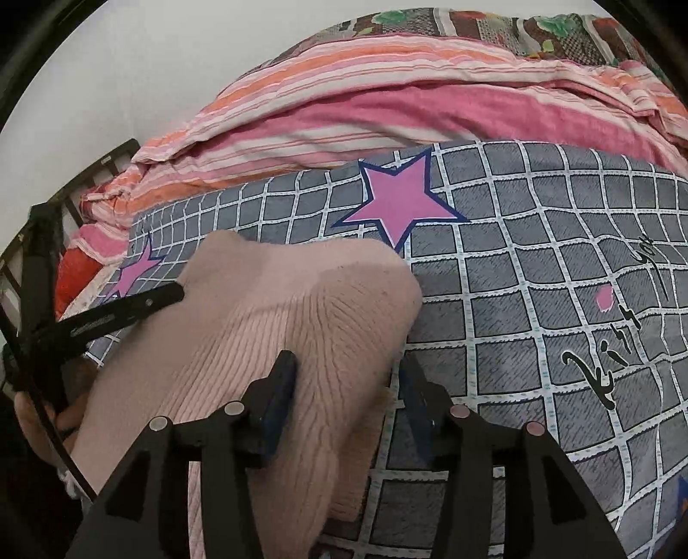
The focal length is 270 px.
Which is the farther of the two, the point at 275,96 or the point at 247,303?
the point at 275,96

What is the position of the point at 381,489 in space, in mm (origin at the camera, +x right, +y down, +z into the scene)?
(15, 90, 97)

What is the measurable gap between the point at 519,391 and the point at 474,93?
273 millimetres

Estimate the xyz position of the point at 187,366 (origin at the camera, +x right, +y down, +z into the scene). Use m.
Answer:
(-0.095, 0.043, 0.131)

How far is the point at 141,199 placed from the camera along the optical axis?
0.46 meters

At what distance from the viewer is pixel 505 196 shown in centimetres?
20.2

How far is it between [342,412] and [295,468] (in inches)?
1.22

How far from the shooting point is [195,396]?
11.4cm

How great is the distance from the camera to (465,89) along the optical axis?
19.5 centimetres

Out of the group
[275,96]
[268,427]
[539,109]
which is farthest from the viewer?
[275,96]

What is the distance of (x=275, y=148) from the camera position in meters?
0.30

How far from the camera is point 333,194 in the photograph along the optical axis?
28.7 cm

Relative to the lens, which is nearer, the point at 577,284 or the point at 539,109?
the point at 577,284

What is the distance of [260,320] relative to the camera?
0.485 feet

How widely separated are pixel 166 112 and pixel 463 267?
1.05 metres

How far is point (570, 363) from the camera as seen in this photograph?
11.0 centimetres

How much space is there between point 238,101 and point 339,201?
235mm

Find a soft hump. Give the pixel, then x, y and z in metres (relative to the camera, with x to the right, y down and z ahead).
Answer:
[344,310], at (-0.002, 0.009, 0.137)
